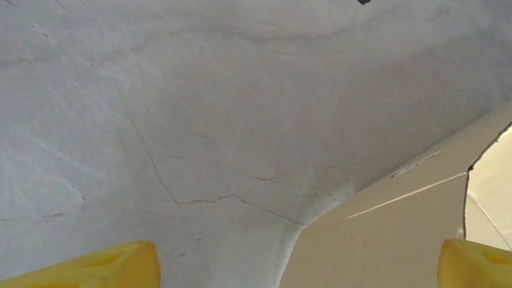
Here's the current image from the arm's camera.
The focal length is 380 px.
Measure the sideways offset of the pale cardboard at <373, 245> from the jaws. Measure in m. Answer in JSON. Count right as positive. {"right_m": 0.032}
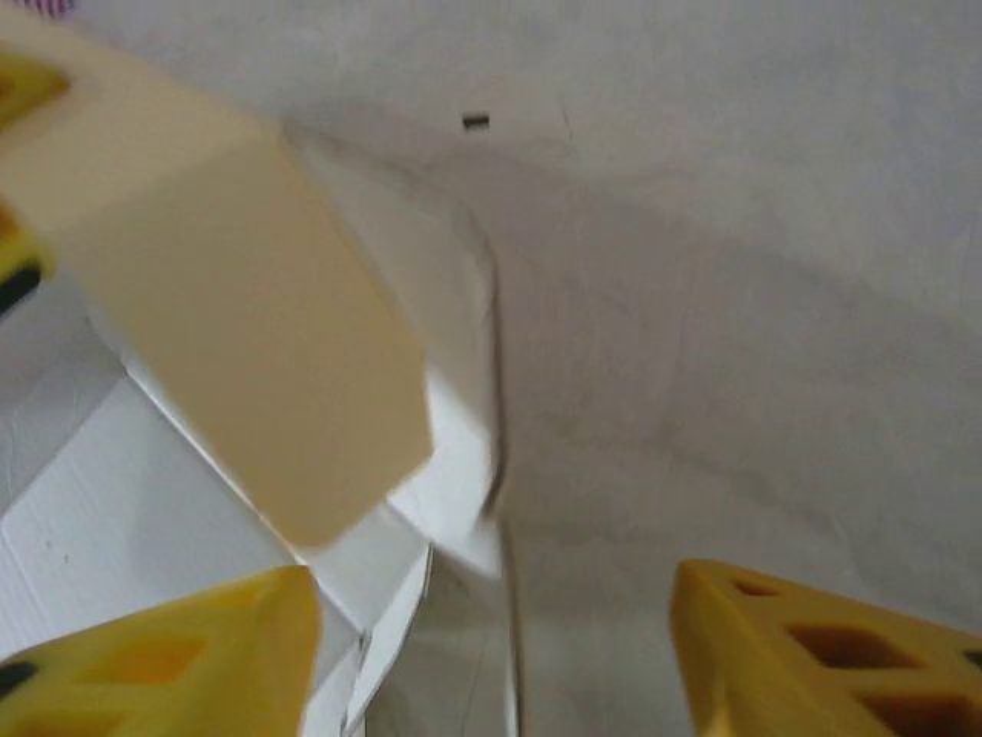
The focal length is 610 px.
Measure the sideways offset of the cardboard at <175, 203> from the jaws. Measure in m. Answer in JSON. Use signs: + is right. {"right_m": -0.045}
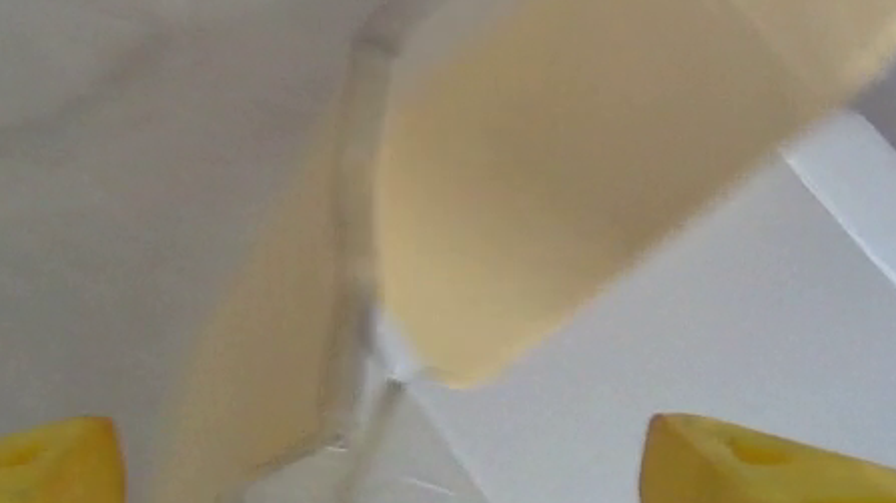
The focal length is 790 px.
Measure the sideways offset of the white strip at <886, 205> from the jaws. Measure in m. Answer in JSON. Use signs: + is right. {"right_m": 0.209}
